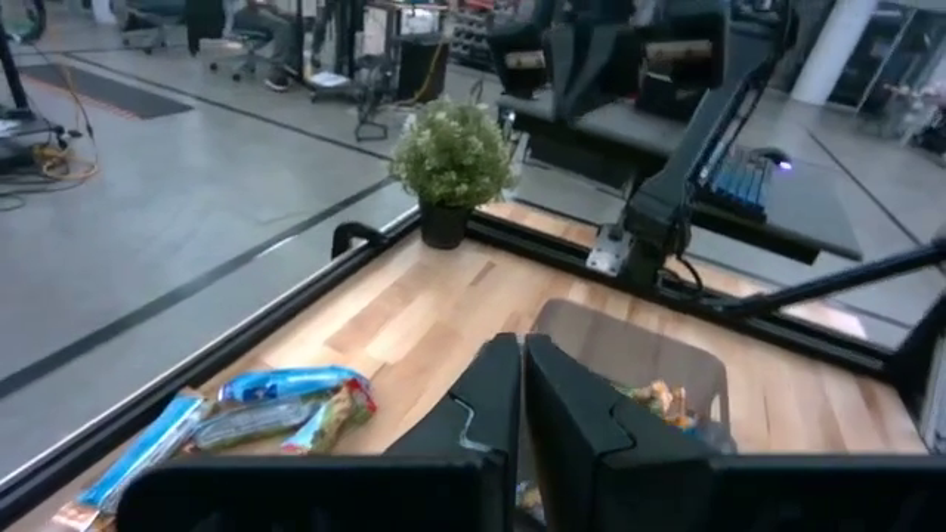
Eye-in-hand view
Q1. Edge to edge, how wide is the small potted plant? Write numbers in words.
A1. Fifteen centimetres

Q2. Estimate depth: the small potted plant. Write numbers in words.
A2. Sixty-four centimetres

